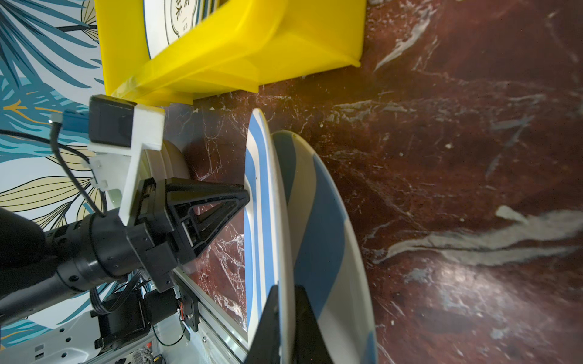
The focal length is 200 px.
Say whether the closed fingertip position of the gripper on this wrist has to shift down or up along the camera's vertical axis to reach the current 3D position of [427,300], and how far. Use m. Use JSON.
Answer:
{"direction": "down", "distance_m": 0.020}

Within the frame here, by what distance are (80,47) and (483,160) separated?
892 millimetres

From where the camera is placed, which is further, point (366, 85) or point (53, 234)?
point (53, 234)

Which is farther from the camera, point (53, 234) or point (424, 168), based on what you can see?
point (53, 234)

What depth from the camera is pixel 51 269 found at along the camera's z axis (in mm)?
157

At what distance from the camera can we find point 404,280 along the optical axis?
0.13m

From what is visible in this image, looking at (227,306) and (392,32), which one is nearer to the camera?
(392,32)

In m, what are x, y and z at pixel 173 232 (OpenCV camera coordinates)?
(-0.100, 0.045, 0.182)

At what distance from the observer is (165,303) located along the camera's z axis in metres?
0.43

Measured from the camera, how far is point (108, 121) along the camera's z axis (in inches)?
5.79

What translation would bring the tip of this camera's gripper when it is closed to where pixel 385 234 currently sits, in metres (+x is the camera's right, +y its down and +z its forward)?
(0.068, -0.015, 0.045)

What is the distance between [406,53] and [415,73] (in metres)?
0.01

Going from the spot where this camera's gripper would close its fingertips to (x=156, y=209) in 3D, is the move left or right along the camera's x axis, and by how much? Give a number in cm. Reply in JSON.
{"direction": "left", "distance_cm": 10.6}

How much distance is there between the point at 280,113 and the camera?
7.67 inches

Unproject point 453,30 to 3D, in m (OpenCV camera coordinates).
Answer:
(0.085, -0.070, 0.104)

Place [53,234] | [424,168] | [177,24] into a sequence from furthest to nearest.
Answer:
[177,24] > [53,234] > [424,168]

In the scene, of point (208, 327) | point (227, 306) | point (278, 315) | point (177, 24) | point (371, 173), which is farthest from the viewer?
point (208, 327)

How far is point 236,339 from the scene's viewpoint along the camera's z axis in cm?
31.2

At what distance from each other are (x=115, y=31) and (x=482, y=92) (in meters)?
0.42

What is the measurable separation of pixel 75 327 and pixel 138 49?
0.43m

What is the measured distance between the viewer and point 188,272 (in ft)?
1.43

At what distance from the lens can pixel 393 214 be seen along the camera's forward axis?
13.4 cm

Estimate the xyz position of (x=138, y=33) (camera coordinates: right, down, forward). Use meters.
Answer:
(-0.225, -0.207, 0.312)

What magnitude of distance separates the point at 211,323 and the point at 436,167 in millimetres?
422

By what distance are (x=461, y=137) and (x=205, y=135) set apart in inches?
11.73

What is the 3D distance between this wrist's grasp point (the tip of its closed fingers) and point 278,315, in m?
0.02

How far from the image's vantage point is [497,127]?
0.10 metres
